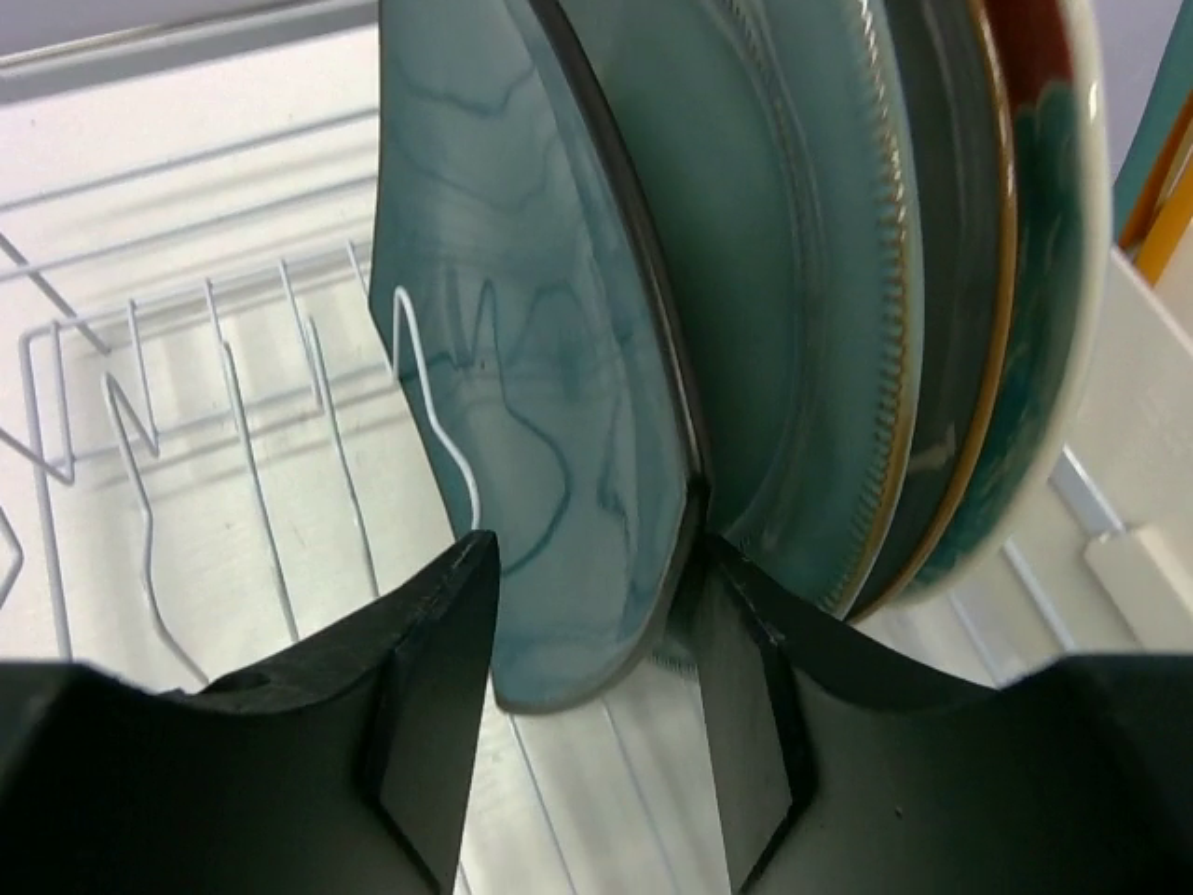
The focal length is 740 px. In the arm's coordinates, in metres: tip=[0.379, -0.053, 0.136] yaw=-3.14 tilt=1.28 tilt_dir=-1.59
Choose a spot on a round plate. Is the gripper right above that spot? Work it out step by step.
Round plate: pixel (951, 66)
Going straight down, the gripper lands at: (575, 649)
Error right in the image ≈ 0.051 m
Error up in the image ≈ 0.053 m
Image right, in the arm's axes = (cos(yaw), sin(yaw)) = (cos(-3.14), sin(-3.14)) = (-1.000, -0.002)
Image up, in the arm's axes = (-sin(yaw), cos(yaw)) = (0.002, -1.000)
Move = error right * image right + error up * image up = 0.051 * (-1.000, -0.002) + 0.053 * (0.002, -1.000) = (-0.051, -0.053) m
Goal = tip + move = (0.379, -0.053) + (-0.051, -0.053) = (0.328, -0.106) m
Distance to move = sqrt((-0.051)^2 + (-0.053)^2) = 0.074 m
Lined up (within 0.02 m)? 0.074 >= 0.02, so no
